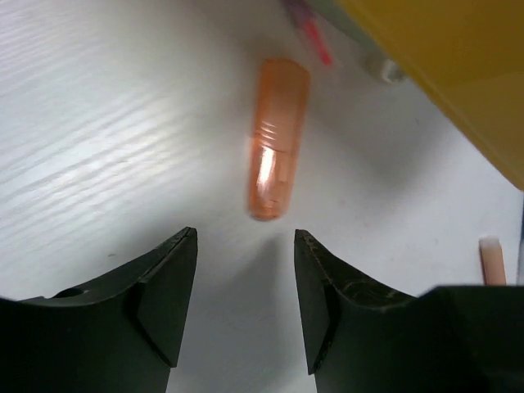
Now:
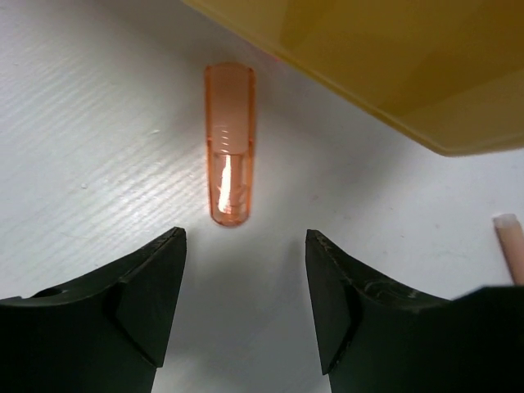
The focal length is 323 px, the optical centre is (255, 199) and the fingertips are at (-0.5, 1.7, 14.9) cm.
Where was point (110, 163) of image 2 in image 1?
[152, 139]
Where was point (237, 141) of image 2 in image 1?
[283, 137]
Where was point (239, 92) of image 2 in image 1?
[293, 90]
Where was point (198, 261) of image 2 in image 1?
[225, 255]
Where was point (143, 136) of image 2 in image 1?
[190, 117]
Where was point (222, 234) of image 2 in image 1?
[256, 228]
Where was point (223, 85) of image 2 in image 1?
[282, 81]
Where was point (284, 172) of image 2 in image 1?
[320, 174]
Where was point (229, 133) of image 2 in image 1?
[277, 128]
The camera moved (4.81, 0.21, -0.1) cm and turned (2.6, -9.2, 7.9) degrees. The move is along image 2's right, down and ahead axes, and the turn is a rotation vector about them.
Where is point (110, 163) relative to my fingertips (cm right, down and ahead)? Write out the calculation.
In image 1: (152, 139)
Lens distortion: small
Without the rotation = (152, 139) rotated by (-2.6, 9.2, -7.9) degrees = (201, 167)
Shift in x = 201 - 110 = 91 px
Pixels from centre = 201 - 255 = -54 px
Depth = (focal length * move right - pixels from centre * move ahead) / shift = (323 * 4.81 - (-54) * (-0.1)) / 91 = (1553.63 - 5.4) / 91 = 1548.23 / 91 = 17.0 cm
Right of the camera = (x - centre x) * depth / focal length = (110 - 255) * 17.0 / 323 = -7.6 cm
Down from the camera = (y - centre y) * depth / focal length = (163 - 199) * 17.0 / 323 = -1.9 cm
Offset = (right, down, depth) - fingertips = (-7.6, -1.9, 17.0) - (-0.5, 1.7, 14.9) = (-7.1, -3.6, 2.1) cm
Between the fingers? no
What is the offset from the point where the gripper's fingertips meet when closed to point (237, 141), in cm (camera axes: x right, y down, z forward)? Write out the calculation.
In image 1: (283, 137)
Lens distortion: small
Without the rotation = (283, 137) rotated by (-2.6, 9.2, -7.9) degrees = (328, 144)
Shift in x = 328 - 237 = 91 px
Pixels from centre = 328 - 255 = 73 px
Depth = (focal length * move right - pixels from centre * move ahead) / shift = (323 * 4.81 - 73 * (-0.1)) / 91 = (1553.63 - (-7.3)) / 91 = 1560.93 / 91 = 17.2 cm
Right of the camera = (x - centre x) * depth / focal length = (237 - 255) * 17.2 / 323 = -1.0 cm
Down from the camera = (y - centre y) * depth / focal length = (141 - 199) * 17.2 / 323 = -3.1 cm
Offset = (right, down, depth) - fingertips = (-1.0, -3.1, 17.2) - (-0.5, 1.7, 14.9) = (-0.5, -4.8, 2.3) cm
Between the fingers? no
